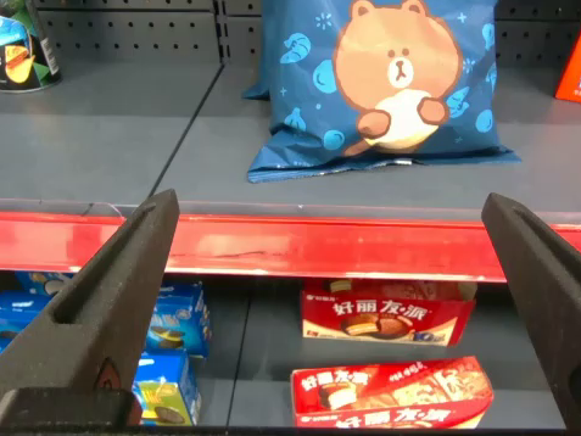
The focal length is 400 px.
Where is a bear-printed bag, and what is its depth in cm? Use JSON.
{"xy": [378, 76], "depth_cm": 26.3}
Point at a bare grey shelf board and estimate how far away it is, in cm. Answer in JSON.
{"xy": [278, 352], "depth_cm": 63.4}
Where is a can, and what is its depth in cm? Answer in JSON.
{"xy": [3, 26], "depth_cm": 37.3}
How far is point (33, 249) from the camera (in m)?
0.27
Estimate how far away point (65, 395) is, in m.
0.06
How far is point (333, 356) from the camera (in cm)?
63.0
